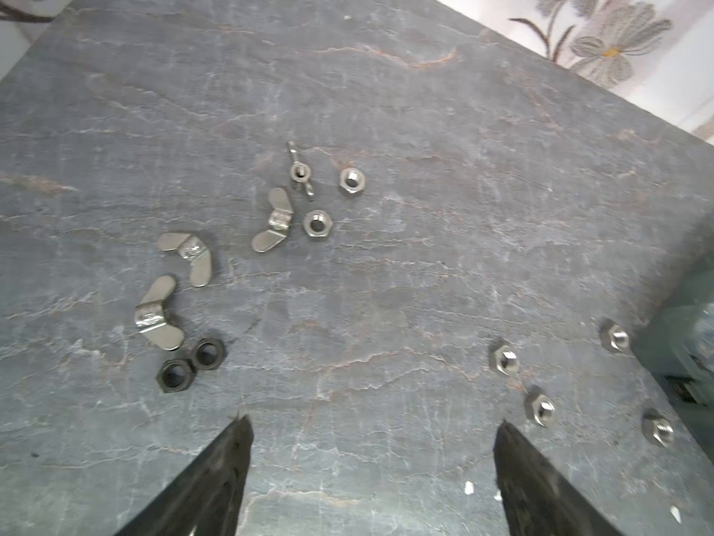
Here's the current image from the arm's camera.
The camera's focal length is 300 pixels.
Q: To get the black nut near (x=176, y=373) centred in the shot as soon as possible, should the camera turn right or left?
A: left
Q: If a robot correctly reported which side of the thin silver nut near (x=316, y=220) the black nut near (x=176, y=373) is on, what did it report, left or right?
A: left
